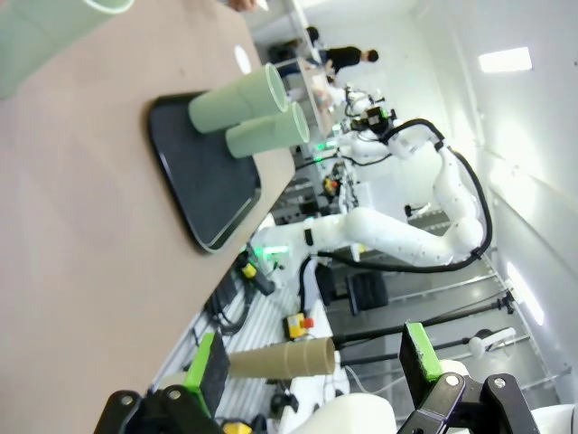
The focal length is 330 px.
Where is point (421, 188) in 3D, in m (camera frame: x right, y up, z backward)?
(1.936, 0.490, -4.528)

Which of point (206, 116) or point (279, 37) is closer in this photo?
point (206, 116)

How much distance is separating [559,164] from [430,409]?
132.30 inches

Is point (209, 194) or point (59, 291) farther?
point (209, 194)

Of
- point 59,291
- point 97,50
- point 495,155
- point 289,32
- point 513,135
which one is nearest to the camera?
point 59,291

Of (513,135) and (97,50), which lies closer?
(97,50)

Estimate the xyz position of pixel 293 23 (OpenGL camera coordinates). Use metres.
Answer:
(0.051, 2.330, -3.374)

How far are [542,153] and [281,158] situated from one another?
2999 mm

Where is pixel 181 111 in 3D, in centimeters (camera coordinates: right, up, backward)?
(-18.3, 18.9, -52.4)

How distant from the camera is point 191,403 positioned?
95 mm

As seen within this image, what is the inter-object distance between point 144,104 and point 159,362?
0.355 metres

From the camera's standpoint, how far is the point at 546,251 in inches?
108.49

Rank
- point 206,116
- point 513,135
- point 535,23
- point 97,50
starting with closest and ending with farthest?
point 97,50, point 206,116, point 535,23, point 513,135

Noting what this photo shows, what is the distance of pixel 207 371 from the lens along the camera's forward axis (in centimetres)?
11.9

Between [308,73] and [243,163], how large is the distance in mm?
1711

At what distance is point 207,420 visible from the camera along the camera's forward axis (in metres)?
0.087

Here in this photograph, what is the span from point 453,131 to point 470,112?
2.575 feet

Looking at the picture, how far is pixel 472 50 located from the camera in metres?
3.272

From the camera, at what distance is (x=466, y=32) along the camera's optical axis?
3.226 m

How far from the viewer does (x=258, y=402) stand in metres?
0.803

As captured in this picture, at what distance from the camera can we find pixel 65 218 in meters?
0.276

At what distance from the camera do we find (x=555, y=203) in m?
2.461

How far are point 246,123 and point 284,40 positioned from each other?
13.663 ft
